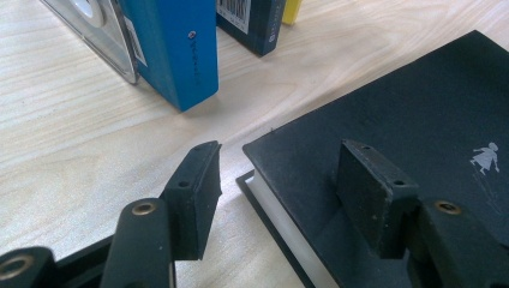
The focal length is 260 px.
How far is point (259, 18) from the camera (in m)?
0.174
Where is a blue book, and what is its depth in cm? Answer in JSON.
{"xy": [171, 25], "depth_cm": 11.0}
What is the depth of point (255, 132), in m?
0.164
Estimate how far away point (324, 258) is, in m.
0.095
